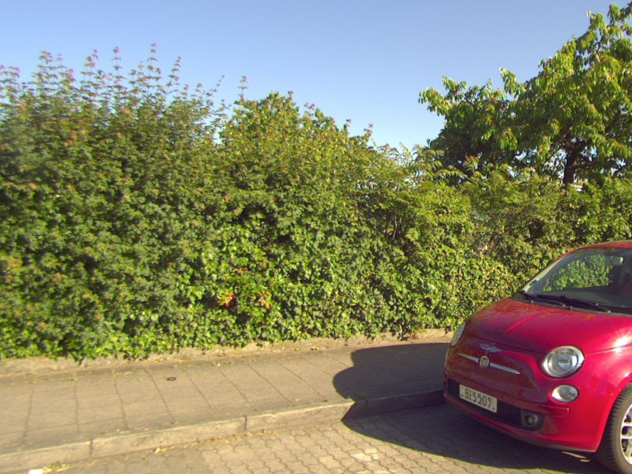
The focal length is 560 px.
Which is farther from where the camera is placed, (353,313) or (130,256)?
(353,313)

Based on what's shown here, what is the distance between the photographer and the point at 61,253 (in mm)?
5613

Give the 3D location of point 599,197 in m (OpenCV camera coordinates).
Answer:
(4.54, -0.61, 8.51)

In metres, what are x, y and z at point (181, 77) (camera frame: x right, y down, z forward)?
(-1.47, -1.71, 6.56)

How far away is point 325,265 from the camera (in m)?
6.57

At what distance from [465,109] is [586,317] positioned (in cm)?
786

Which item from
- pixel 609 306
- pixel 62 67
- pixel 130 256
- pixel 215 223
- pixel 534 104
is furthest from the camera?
pixel 534 104

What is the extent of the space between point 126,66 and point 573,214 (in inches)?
242

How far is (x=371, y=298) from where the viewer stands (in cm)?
691

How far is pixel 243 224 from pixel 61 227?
1.71 metres

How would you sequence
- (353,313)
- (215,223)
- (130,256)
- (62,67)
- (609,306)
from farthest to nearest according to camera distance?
(353,313)
(215,223)
(130,256)
(62,67)
(609,306)

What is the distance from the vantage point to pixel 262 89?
6873 millimetres

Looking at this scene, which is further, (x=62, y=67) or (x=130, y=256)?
(x=130, y=256)

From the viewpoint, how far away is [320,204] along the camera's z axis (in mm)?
6550

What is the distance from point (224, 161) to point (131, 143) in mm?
1134

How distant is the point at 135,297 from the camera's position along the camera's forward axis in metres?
5.81

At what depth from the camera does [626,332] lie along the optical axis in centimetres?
345

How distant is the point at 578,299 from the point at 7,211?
16.5 ft

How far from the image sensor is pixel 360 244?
669 cm

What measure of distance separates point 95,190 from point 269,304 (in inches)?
79.9

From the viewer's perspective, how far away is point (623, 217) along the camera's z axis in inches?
325

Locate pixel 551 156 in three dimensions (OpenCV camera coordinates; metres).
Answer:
(5.59, -1.84, 12.77)

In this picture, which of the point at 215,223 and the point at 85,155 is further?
the point at 215,223
